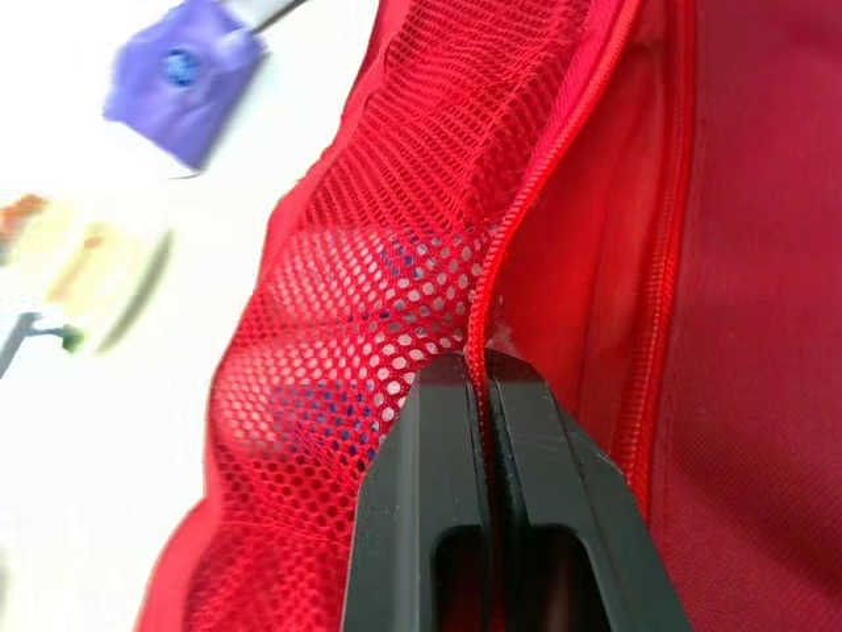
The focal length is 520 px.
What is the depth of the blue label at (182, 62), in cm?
37.3
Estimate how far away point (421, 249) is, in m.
0.117
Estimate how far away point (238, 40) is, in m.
0.384
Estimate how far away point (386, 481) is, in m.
0.065
